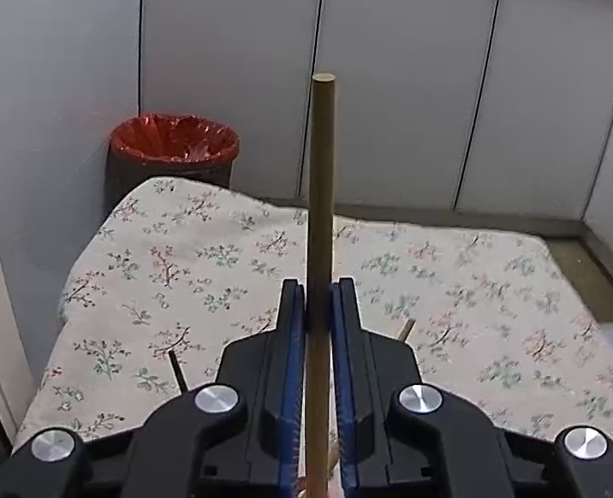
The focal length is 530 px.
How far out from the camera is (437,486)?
0.069 meters

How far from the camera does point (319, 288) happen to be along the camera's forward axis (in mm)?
124

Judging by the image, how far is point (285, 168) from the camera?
1.244 m

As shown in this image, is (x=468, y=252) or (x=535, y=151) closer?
(x=468, y=252)

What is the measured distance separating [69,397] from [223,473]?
41.0 cm

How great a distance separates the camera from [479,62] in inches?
43.75

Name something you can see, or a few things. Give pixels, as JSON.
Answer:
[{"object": "red-lined bin", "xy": [172, 151]}, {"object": "wooden chopstick", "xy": [322, 201]}]

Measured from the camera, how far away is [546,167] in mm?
1262

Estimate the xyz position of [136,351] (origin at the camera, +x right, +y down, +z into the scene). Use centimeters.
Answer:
(-16.5, 10.4, 49.5)

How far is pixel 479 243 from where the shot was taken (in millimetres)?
733

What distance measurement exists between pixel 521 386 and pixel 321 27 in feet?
2.821

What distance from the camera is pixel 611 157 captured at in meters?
1.201

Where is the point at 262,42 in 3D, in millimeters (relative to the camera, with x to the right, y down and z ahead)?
(-98, -447, 1083)

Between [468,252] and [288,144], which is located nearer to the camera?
[468,252]

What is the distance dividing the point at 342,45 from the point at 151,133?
45.8 cm

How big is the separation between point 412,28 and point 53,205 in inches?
32.25

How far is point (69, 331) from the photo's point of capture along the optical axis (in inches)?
18.25

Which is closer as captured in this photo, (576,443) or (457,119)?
(576,443)
